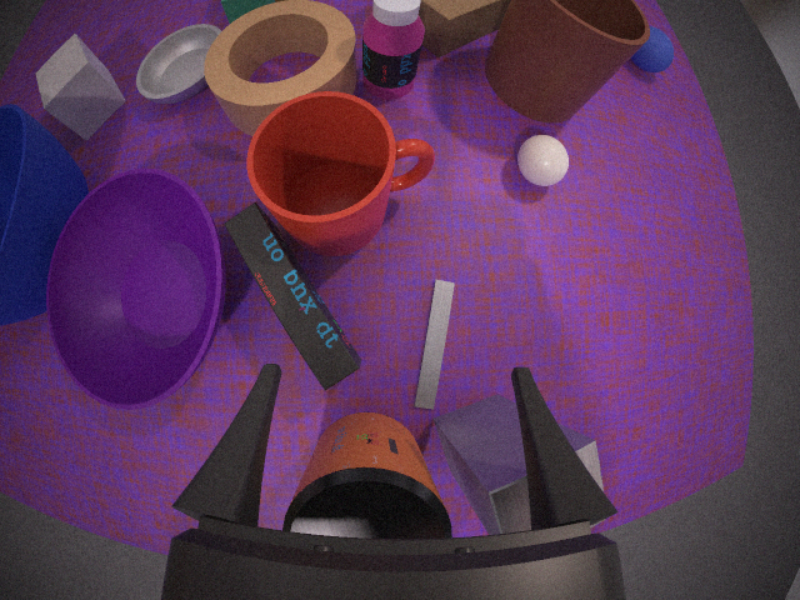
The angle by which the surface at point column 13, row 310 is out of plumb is 7°.
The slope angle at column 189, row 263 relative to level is 0°.
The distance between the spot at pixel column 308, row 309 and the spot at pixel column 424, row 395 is 4.1 inches.
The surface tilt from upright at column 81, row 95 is 0°.
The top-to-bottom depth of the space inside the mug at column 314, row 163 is 3.2 inches.
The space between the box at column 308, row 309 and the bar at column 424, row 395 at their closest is 1.6 inches.
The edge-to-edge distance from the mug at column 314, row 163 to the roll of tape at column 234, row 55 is 1.1 inches.
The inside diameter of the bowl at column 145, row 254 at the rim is 5.8 inches.
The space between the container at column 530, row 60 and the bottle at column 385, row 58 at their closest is 2.6 inches.
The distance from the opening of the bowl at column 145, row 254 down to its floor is 2.1 inches.
